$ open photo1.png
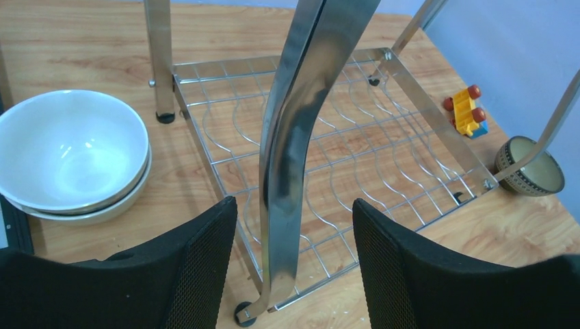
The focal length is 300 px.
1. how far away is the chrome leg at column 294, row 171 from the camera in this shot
127 mm.
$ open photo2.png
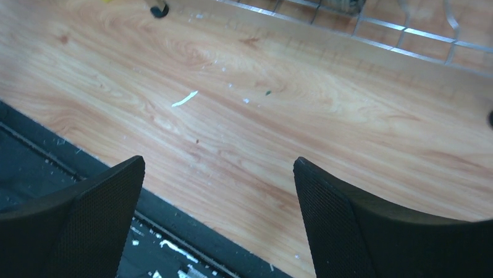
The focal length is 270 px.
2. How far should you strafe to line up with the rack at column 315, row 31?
Right 79 mm.
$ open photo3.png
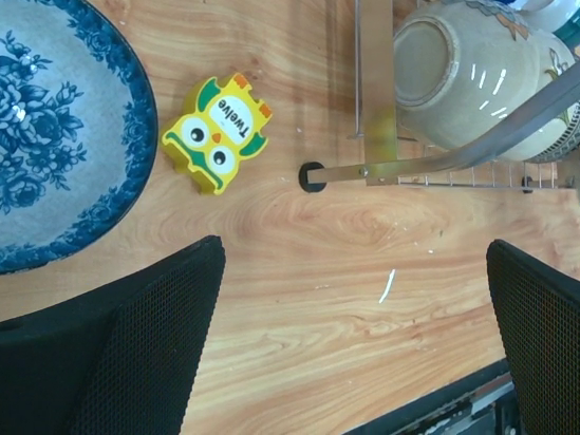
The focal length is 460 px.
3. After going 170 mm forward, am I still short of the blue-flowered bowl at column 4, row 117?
Nope.
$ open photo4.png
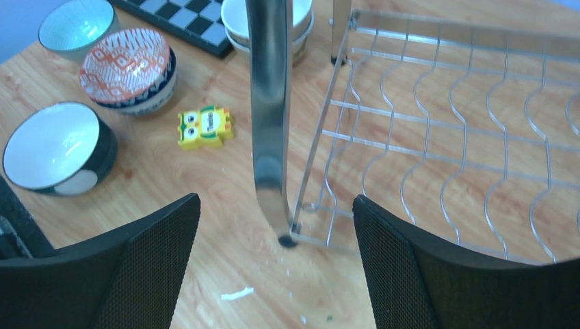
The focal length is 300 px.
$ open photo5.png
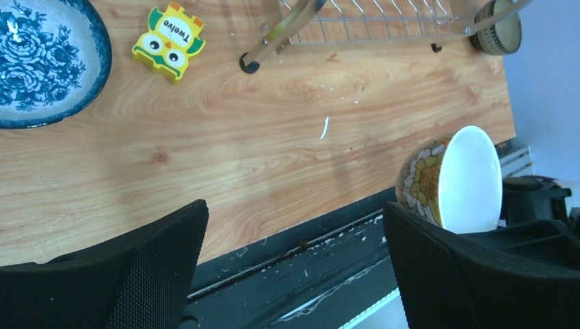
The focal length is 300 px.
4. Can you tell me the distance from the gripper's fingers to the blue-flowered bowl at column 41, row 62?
247 mm.
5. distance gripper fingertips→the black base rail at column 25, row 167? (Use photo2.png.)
317 mm.
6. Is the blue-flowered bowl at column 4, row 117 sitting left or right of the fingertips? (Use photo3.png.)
Left.
